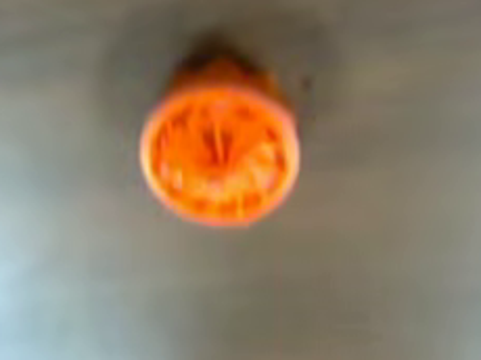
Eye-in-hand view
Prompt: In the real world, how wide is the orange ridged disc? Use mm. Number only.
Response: 51

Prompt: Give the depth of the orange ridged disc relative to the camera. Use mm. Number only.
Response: 216

